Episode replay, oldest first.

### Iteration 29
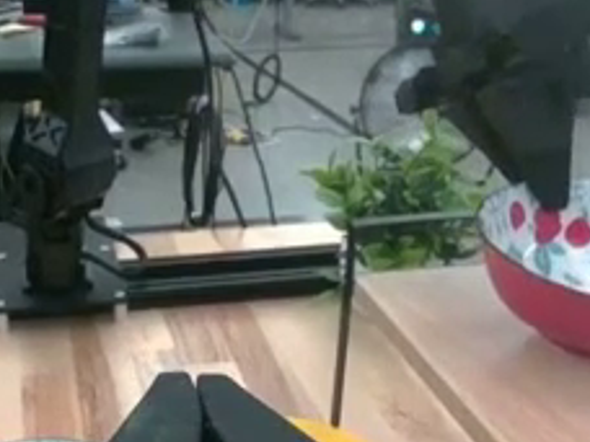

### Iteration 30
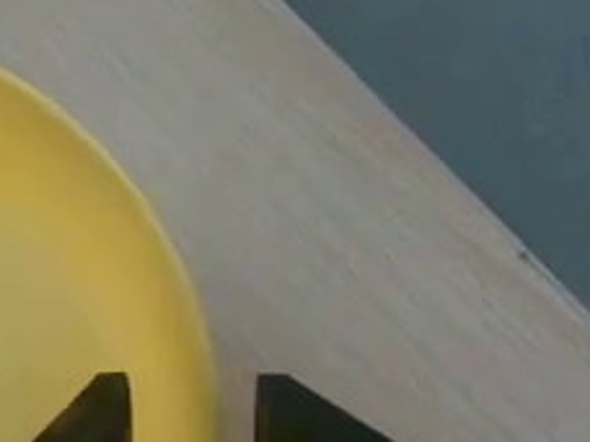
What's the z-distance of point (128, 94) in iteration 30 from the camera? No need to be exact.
around 160 mm

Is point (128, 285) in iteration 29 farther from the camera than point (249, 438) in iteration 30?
yes

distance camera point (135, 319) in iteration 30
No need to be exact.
around 133 mm

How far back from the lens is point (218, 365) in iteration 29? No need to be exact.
around 683 mm

